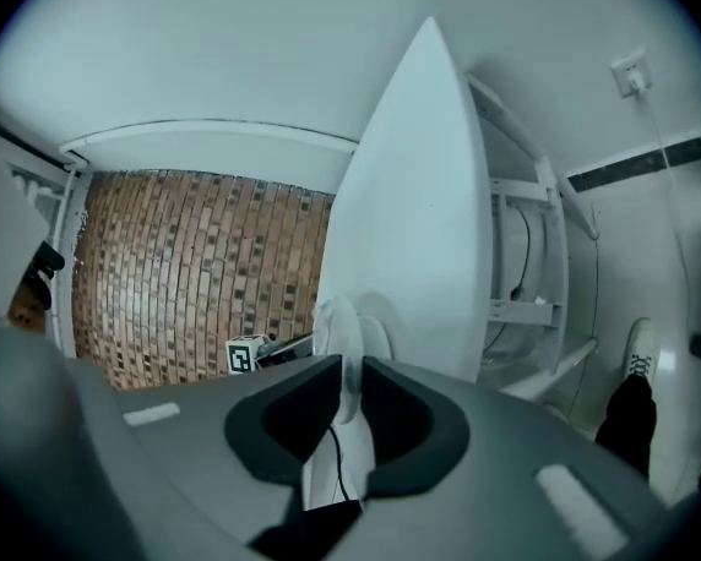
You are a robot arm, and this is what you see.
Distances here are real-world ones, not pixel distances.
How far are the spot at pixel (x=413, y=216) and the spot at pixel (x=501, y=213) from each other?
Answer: 0.165 m
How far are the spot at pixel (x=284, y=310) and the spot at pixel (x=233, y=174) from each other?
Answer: 0.731 m
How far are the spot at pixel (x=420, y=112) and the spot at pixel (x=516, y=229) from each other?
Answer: 0.196 m
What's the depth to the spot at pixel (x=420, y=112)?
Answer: 0.127 m
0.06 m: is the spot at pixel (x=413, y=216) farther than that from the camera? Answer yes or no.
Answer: yes
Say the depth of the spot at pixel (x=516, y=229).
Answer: 0.194 m
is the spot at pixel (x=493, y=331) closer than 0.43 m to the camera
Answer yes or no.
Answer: yes
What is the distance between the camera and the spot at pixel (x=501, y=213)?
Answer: 0.194 m
